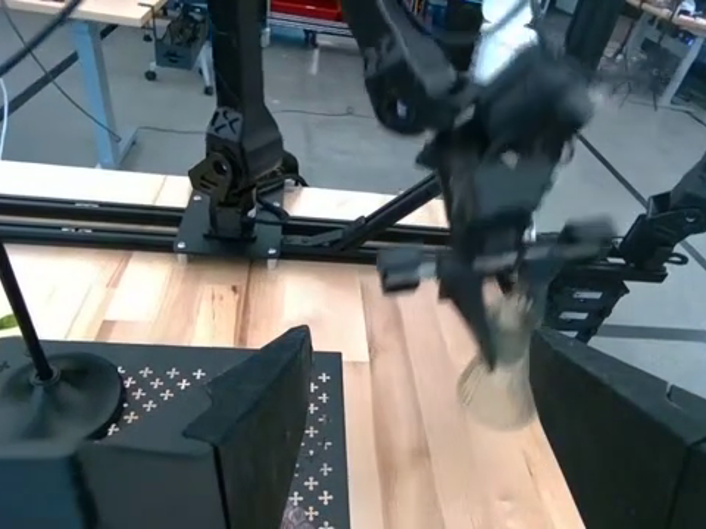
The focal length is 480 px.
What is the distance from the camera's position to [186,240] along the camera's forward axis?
1.947 feet

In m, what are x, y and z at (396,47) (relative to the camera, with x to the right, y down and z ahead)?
(0.034, -0.169, 0.370)

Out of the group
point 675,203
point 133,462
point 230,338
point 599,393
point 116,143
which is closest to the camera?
point 133,462

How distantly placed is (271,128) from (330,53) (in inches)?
159.52

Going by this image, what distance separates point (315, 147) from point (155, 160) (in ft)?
2.876

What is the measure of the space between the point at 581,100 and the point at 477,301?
0.157 meters

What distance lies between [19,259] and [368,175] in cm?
218.3

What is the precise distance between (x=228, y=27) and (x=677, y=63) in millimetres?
5229

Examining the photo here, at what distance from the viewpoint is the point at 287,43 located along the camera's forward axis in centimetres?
422.5

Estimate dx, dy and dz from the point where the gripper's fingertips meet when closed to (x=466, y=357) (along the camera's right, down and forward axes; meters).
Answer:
(0.114, 0.087, 0.428)

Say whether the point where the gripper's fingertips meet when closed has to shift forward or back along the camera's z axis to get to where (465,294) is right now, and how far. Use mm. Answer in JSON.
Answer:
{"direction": "forward", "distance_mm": 239}

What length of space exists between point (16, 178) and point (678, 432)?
2.614 ft

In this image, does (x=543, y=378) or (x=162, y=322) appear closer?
(x=543, y=378)

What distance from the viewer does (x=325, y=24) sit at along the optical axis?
3835mm

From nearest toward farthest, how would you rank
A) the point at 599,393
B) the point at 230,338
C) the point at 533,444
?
the point at 599,393, the point at 533,444, the point at 230,338

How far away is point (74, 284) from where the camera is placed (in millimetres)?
540

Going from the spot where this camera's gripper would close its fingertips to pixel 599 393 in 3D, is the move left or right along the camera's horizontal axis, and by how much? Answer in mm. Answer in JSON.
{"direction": "right", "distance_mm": 23}

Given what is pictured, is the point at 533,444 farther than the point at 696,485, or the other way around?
the point at 533,444

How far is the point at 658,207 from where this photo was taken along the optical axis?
65.6cm

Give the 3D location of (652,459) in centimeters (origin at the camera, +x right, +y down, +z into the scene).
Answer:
(4.1, 2.7, 6.2)

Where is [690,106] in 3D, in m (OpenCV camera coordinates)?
(3.368, -1.581, 4.534)

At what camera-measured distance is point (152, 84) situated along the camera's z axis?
3092 millimetres

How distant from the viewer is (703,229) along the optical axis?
618mm

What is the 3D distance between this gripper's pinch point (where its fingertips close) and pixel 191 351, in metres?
0.249

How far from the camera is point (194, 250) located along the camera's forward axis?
584 mm

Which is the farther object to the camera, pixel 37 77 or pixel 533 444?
pixel 37 77

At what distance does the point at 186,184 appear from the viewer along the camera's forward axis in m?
0.717
